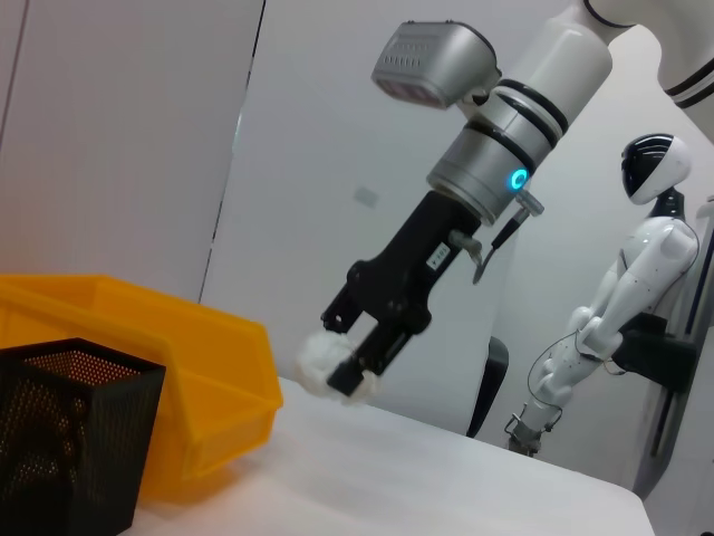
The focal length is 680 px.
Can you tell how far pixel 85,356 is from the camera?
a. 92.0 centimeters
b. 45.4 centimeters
b.
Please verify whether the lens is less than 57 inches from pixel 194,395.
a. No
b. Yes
b.
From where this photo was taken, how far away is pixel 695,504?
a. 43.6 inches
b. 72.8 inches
b.
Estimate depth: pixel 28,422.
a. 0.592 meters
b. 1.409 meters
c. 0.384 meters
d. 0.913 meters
c.
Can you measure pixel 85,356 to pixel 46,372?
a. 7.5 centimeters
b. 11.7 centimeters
a.
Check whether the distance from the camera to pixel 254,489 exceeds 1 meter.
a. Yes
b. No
b.
